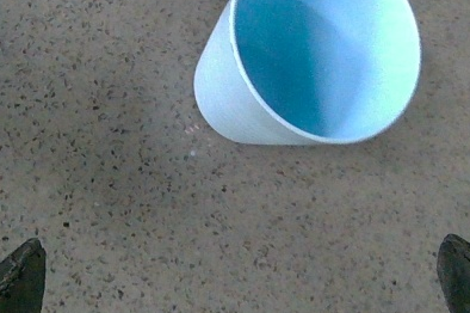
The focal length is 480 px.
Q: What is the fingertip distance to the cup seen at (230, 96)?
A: About 87 mm.
